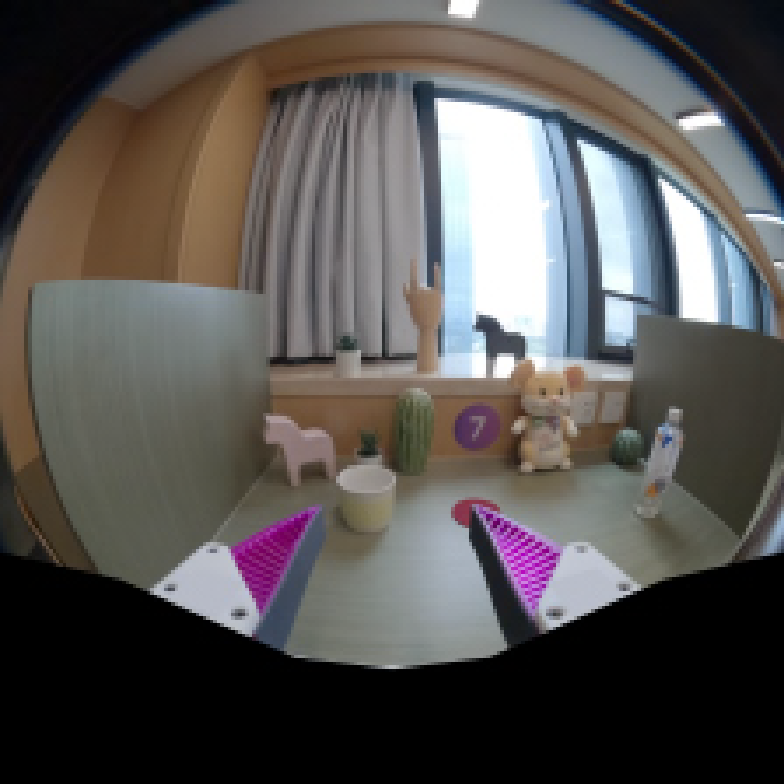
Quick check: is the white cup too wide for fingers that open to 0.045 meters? yes
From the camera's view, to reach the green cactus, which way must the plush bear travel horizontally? left
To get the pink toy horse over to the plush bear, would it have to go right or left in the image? right
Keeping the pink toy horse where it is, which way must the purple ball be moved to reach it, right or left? left
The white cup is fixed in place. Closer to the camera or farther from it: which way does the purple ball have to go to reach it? closer
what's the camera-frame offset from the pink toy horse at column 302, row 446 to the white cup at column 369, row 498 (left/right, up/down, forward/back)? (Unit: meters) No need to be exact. 0.15 right, 0.05 down, 0.15 back
